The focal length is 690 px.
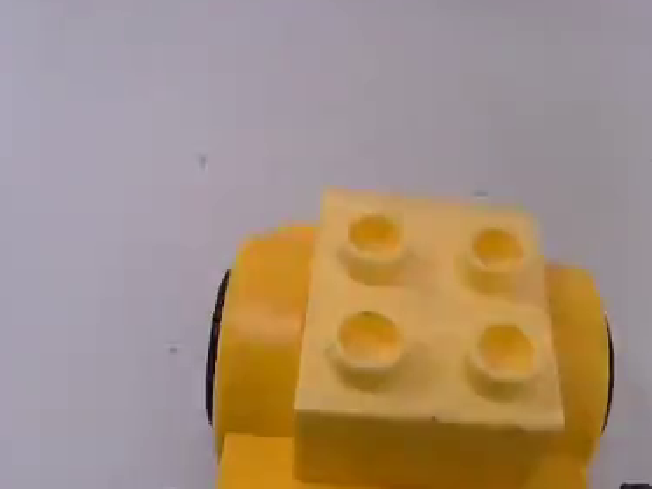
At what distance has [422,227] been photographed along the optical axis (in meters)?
0.096

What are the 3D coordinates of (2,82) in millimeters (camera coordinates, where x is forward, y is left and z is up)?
(178, 78, 39)

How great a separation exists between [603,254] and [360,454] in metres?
0.102

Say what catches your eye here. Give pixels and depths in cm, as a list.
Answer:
- paler yellow two-by-two block (430, 440): 8.3 cm

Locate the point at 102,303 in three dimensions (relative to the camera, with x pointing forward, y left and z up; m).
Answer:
(0.139, 0.043, -0.012)

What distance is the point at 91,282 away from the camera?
14.2 cm

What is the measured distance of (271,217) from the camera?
158mm

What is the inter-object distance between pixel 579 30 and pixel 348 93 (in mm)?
95

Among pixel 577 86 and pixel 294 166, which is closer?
pixel 294 166

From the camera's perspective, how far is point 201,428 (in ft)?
0.405

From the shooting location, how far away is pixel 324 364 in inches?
3.35

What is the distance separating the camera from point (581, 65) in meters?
0.216

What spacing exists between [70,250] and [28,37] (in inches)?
2.97

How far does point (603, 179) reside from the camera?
18.0 cm

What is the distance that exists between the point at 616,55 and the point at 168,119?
0.147 metres

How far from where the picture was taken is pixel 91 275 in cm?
14.3

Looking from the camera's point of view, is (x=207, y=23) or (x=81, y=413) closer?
(x=81, y=413)

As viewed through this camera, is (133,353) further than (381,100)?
No
